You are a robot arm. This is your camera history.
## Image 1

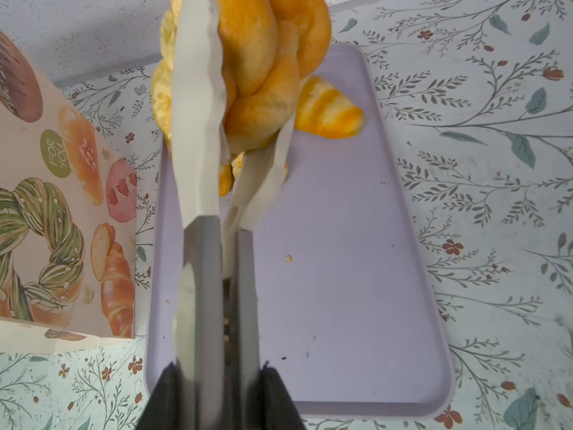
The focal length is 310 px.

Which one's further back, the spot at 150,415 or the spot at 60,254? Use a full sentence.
Out of the spot at 150,415 and the spot at 60,254, the one further from the camera is the spot at 60,254.
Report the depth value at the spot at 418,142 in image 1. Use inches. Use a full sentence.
The photo places the spot at 418,142 in image 1 at a depth of 14.2 inches.
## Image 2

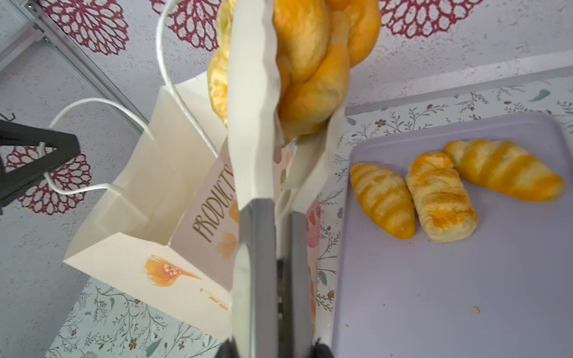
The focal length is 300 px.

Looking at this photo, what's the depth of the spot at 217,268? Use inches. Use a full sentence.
The photo places the spot at 217,268 at a depth of 8.4 inches.
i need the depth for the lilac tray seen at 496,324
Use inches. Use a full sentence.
The lilac tray seen at 496,324 lies at roughly 11.9 inches from the camera.
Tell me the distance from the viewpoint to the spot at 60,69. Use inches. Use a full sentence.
As far as I can tell, the spot at 60,69 is 27.1 inches from the camera.
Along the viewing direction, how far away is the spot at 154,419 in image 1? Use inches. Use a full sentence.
The range from the camera to the spot at 154,419 in image 1 is 2.3 inches.
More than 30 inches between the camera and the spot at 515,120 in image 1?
no
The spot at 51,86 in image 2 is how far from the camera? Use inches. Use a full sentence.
The distance from the camera to the spot at 51,86 in image 2 is 26.4 inches.
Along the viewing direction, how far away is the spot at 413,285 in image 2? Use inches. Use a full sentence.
The distance from the camera to the spot at 413,285 in image 2 is 14.1 inches.
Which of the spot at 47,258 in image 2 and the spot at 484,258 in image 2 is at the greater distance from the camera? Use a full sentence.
Between the spot at 47,258 in image 2 and the spot at 484,258 in image 2, the one lying at greater depth is the spot at 47,258 in image 2.
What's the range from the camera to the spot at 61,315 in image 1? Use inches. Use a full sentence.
Seen from the camera, the spot at 61,315 in image 1 lies at a depth of 8.3 inches.
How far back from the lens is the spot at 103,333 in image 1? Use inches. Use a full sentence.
The z-distance from the camera to the spot at 103,333 in image 1 is 10.2 inches.
